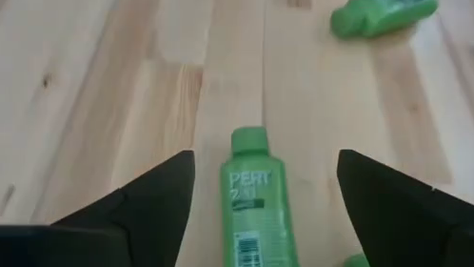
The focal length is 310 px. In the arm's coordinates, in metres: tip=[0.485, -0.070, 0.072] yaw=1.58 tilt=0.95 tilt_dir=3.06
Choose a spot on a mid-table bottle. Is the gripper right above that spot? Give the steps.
Mid-table bottle: at (255, 212)
Spot straight below the gripper: (249, 210)
Error right in the image ≈ 0.003 m
Error up in the image ≈ 0.000 m
Image right, in the arm's axes = (cos(yaw), sin(yaw)) = (cos(1.58), sin(1.58)) = (-0.009, 1.000)
Image up, in the arm's axes = (-sin(yaw), cos(yaw)) = (-1.000, -0.009)
Move = error right * image right + error up * image up = 0.003 * (-0.009, 1.000) + 0.000 * (-1.000, -0.009) = (0.000, 0.003) m
Goal = tip + move = (0.485, -0.070) + (0.000, 0.003) = (0.485, -0.067) m
Distance to move = sqrt(0.000^2 + 0.003^2) = 0.003 m
Lined up (within 0.02 m)? 0.003 < 0.02, so yes
